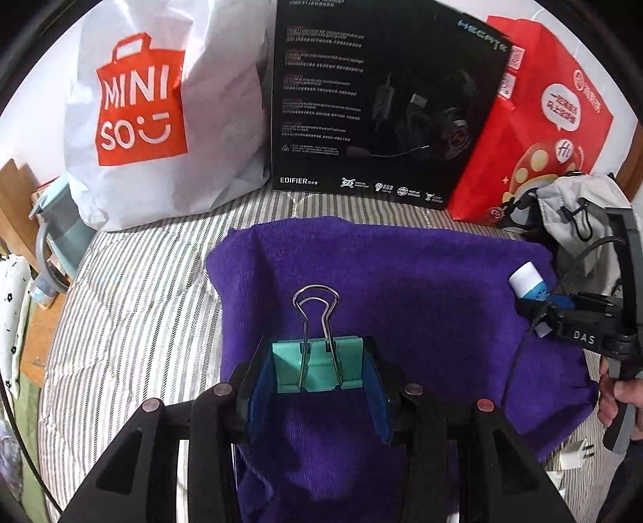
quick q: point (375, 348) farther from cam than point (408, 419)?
Yes
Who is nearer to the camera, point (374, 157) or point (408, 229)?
Point (408, 229)
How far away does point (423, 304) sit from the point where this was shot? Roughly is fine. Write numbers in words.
Nineteen centimetres
